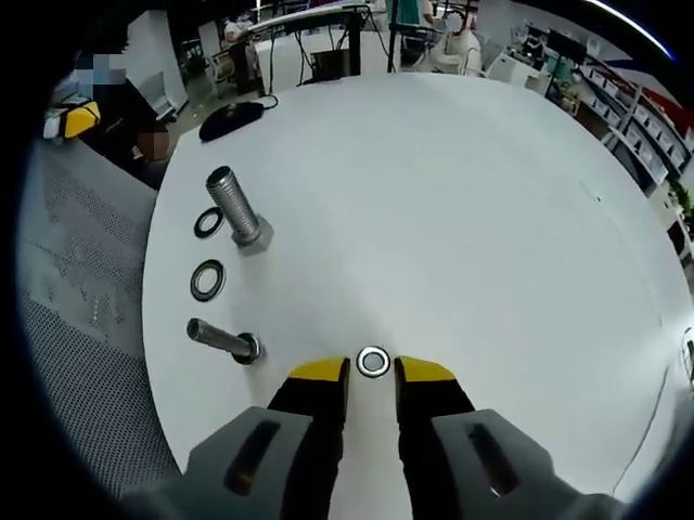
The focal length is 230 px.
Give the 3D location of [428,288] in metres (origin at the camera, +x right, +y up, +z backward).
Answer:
(0.043, -0.020, -0.147)

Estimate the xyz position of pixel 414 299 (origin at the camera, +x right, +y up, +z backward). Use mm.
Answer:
(33, -27, -143)

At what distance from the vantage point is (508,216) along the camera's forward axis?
7.09 inches

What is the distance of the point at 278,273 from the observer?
153mm

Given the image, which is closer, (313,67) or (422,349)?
(422,349)

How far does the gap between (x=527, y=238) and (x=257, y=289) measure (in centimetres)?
22.5

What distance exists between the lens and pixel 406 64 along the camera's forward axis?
1.92 meters

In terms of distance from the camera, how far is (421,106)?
29.1 centimetres

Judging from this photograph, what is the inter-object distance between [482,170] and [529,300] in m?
0.15

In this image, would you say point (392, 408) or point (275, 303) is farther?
point (275, 303)

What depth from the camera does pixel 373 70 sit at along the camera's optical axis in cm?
153.3

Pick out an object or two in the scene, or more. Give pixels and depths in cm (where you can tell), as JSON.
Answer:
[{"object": "white table", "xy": [466, 195], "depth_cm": 19.1}, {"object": "small metal washer", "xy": [373, 362], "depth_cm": 12.2}, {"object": "thick threaded stud", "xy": [239, 209], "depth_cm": 12.8}, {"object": "mesh chair", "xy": [76, 324]}, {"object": "thinner bolt", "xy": [222, 339], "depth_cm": 8.9}]

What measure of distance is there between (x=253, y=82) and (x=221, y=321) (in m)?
3.85

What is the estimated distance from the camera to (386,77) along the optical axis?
377mm

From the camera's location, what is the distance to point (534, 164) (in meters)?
0.23

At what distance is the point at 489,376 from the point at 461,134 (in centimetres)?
27.5

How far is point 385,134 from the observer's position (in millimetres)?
240

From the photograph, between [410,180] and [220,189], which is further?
[410,180]
